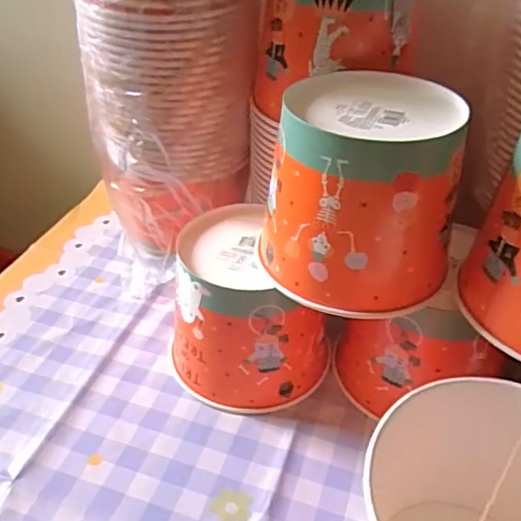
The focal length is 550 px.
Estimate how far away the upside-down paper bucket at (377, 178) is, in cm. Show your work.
Endpoints: (380, 71), (343, 316)
Actual size ≈ 19.0 cm
Size in the image = √((380 − 343)² + (316 − 71)²) = 248 px
Distance from the camera = focal length × actual size ÷ size in the image = 550 × 19.0 ÷ 248 = 42.1 cm
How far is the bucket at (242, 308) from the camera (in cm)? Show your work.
Endpoints: (250, 204), (250, 413)
Actual size ≈ 19.3 cm
Size in the image = 413 − 204 = 209 px
Distance from the camera = focal length × actual size ÷ size in the image = 550 × 19.3 ÷ 209 = 50.8 cm
